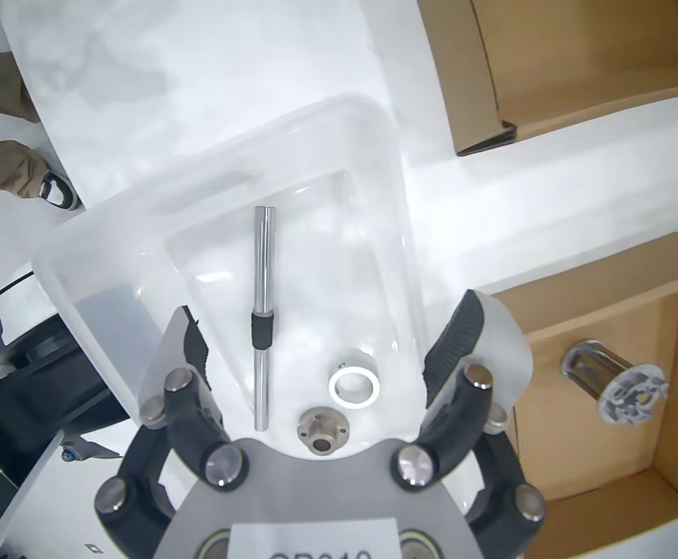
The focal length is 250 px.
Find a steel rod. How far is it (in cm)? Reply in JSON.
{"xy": [262, 265], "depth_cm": 22.5}
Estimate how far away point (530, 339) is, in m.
0.16
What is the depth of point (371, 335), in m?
0.24
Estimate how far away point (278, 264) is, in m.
0.23
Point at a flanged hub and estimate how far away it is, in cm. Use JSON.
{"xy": [321, 431], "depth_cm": 25.5}
